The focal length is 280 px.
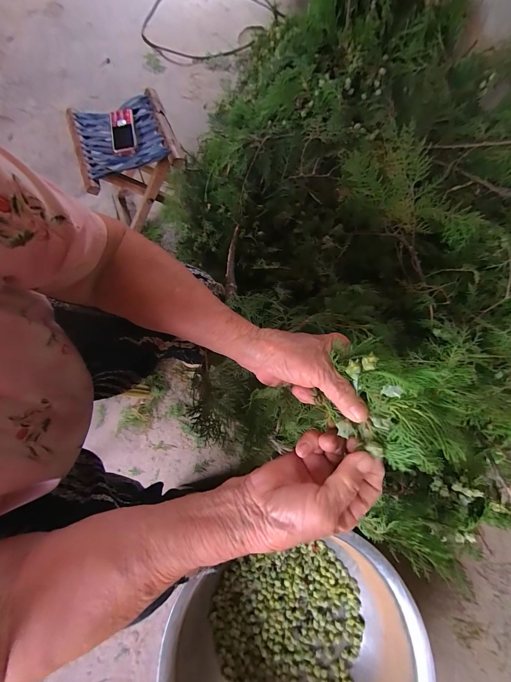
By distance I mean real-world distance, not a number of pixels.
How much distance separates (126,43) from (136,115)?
755 millimetres

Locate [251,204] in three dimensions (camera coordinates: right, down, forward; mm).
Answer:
(-12, -370, 768)

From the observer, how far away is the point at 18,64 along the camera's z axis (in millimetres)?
1074

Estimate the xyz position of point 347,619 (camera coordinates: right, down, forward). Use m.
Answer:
(0.194, 0.588, 0.599)

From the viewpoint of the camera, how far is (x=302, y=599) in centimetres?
60.6

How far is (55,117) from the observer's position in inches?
40.01

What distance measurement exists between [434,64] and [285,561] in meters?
1.177

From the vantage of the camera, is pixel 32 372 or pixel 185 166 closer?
pixel 32 372

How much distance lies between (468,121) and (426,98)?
13.5 cm

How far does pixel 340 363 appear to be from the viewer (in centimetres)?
23.9

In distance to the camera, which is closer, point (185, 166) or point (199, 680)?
point (199, 680)

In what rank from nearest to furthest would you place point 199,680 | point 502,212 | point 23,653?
point 23,653, point 199,680, point 502,212

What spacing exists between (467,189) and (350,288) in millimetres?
378

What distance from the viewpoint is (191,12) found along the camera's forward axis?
3.607 feet

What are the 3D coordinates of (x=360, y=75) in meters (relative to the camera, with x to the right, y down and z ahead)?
(0.242, -0.609, 0.650)

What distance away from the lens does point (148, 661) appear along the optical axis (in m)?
0.580

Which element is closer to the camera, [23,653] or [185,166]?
[23,653]

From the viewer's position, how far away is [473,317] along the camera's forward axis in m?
0.500

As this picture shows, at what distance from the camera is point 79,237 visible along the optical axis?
0.812 feet

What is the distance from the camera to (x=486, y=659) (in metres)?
0.582

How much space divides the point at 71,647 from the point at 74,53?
5.377 ft

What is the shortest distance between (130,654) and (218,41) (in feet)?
5.916

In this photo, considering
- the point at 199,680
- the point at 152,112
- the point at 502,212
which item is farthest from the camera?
the point at 152,112
